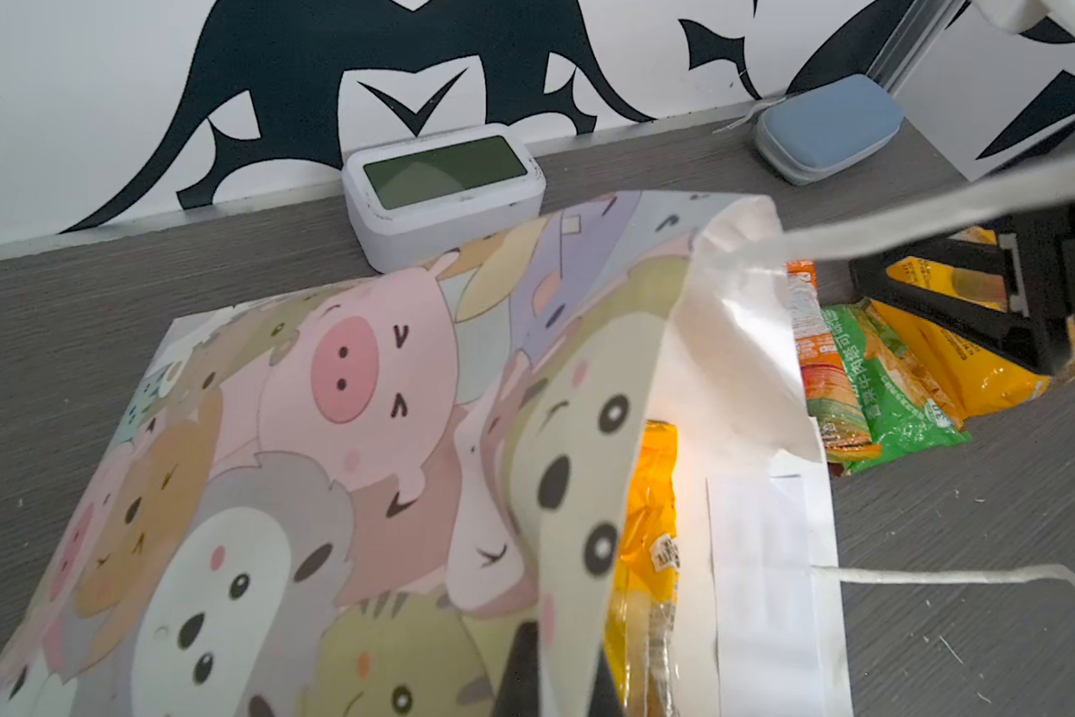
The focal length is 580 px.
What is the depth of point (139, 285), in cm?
37.2
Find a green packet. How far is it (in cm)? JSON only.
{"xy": [907, 406], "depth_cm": 39.8}
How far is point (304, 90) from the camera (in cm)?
41.0
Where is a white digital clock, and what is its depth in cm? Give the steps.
Location: (440, 190)
Edges: (350, 221), (527, 152)
Size in the image = √((527 − 350)² + (221 − 152)²) = 190 px
Real size ≈ 13.8 cm
Distance from the camera = focal length × real size ÷ size in the image = 580 × 13.8 ÷ 190 = 42.1 cm
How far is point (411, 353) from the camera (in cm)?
15.7
